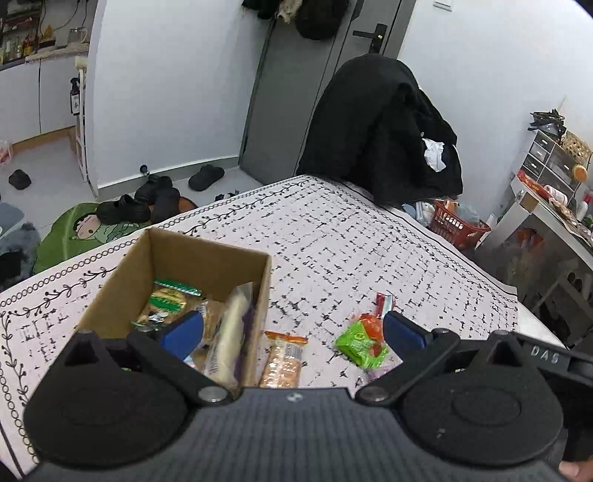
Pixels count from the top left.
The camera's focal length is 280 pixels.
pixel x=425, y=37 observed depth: 0.733 meters
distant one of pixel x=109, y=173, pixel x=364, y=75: Pixel x=109, y=173
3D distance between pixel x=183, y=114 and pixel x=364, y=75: 0.977 meters
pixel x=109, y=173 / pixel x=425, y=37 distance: 1.476 meters
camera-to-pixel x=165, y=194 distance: 1.133 meters
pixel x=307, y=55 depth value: 1.092 meters
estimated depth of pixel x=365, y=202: 0.620 meters
